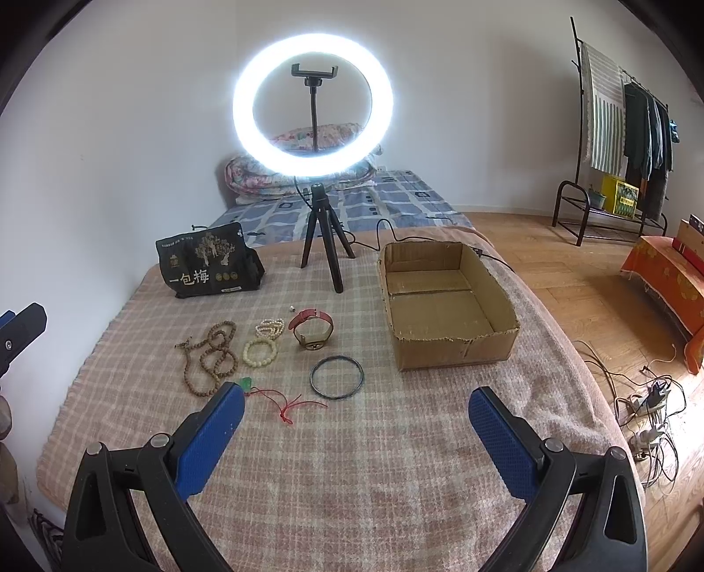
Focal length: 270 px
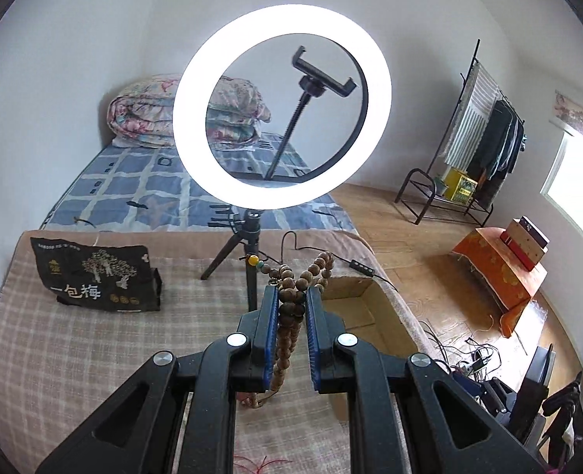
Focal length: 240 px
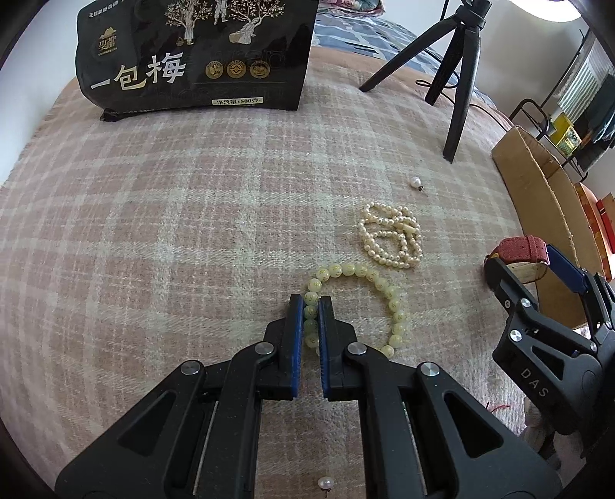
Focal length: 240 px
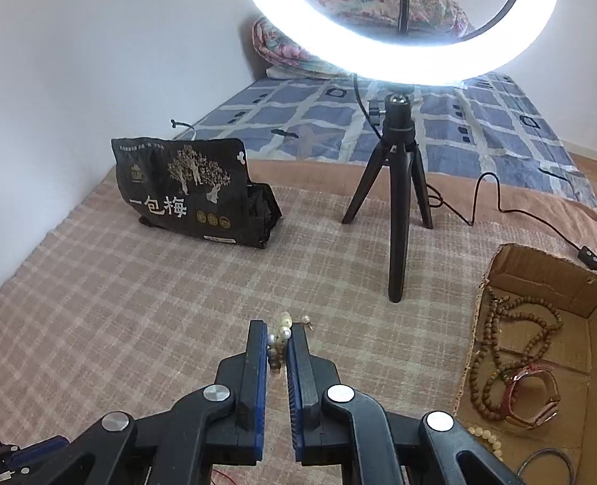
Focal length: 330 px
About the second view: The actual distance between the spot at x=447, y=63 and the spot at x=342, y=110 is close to 1203mm.
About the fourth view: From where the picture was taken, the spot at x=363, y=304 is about 332mm away.
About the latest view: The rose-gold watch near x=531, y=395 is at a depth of 219mm.
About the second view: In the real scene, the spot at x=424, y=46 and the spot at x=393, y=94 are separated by 574mm, point to point.
